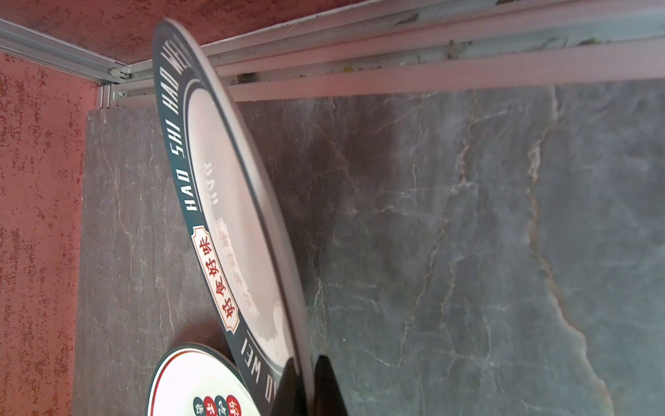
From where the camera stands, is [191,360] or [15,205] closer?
[191,360]

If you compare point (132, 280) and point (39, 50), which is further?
point (39, 50)

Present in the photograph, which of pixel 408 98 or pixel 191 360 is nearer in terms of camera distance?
pixel 408 98

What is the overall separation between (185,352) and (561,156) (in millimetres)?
270

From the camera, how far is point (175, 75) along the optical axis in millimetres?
134

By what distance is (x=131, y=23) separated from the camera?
297 millimetres

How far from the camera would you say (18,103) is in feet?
1.182

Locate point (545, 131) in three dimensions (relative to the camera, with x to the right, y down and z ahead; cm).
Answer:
(8.6, -2.9, 12.7)

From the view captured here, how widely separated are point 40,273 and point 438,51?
599 millimetres

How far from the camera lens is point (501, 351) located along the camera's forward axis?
0.438ft

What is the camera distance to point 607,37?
0.436 ft

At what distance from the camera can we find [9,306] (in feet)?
1.237

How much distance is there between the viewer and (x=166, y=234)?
11.07 inches

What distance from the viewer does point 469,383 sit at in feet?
0.457

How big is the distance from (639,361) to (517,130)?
0.293 ft

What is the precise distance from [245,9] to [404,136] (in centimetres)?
19.4

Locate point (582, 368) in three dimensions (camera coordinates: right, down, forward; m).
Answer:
(0.095, 0.058, 0.120)
